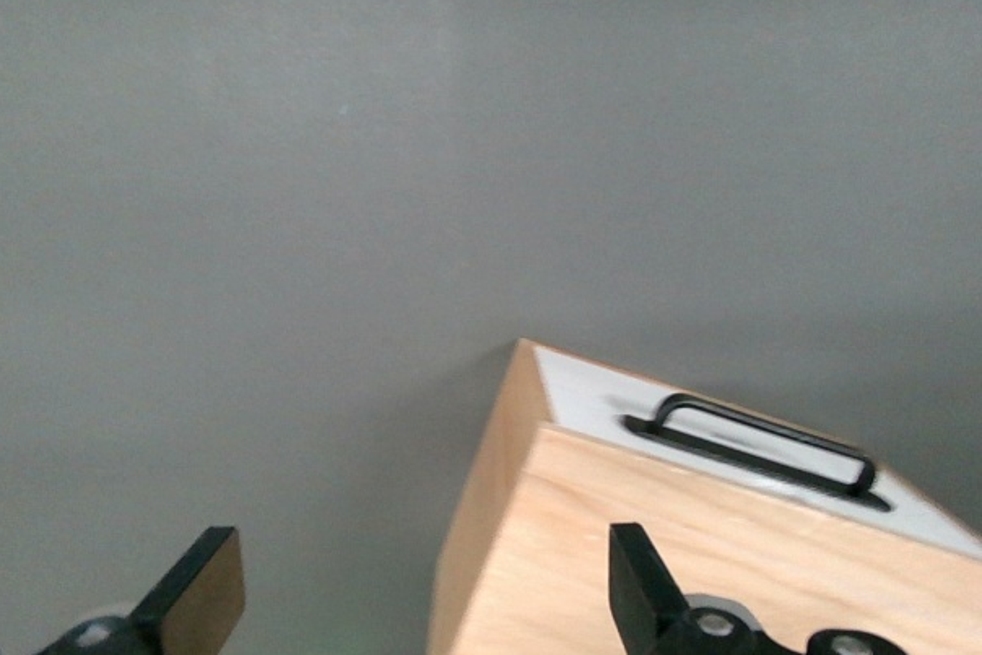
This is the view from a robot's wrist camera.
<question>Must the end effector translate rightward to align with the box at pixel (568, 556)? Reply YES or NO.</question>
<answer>YES</answer>
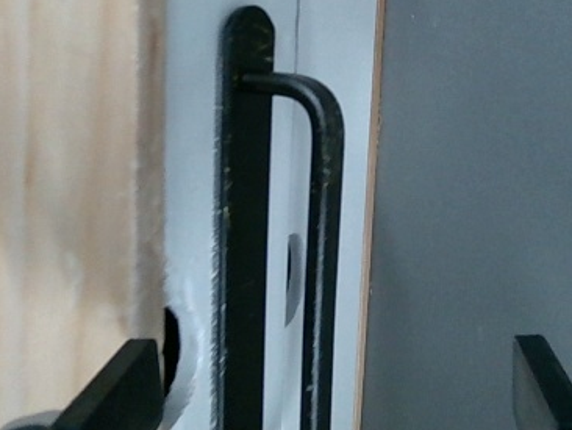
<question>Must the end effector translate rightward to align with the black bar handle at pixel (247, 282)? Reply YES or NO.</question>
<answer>NO</answer>
